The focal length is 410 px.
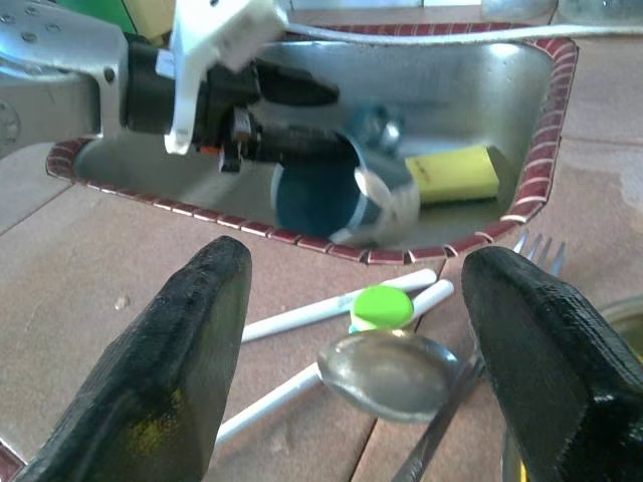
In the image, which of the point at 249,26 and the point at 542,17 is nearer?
the point at 249,26

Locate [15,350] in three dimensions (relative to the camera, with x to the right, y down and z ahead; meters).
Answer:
(-0.155, 0.059, 0.203)

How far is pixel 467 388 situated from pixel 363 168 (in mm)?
151

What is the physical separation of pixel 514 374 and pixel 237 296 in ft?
0.19

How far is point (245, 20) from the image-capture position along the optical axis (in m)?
0.18

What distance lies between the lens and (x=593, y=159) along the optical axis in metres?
0.23

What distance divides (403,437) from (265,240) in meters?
0.12

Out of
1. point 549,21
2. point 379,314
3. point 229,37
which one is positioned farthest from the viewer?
point 549,21

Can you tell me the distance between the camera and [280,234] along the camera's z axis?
22.6 centimetres

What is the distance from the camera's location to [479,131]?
46.5cm

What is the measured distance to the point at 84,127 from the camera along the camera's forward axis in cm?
20.1

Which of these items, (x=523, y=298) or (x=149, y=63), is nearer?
(x=523, y=298)

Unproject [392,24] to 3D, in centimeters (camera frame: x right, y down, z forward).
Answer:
(7.7, -23.6, 45.6)

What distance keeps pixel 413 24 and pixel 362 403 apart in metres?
0.42

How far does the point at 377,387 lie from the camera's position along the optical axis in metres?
0.14

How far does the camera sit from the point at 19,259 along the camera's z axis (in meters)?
0.26

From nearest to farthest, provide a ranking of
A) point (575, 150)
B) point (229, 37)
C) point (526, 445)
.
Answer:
point (526, 445)
point (229, 37)
point (575, 150)

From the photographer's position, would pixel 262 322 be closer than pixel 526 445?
No

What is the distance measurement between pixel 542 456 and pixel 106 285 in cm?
22.1

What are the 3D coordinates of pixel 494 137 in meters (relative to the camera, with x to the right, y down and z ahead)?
(0.193, -0.109, 0.456)

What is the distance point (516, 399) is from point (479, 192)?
15.47 inches

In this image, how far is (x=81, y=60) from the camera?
191 mm

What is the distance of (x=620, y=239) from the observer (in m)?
0.18
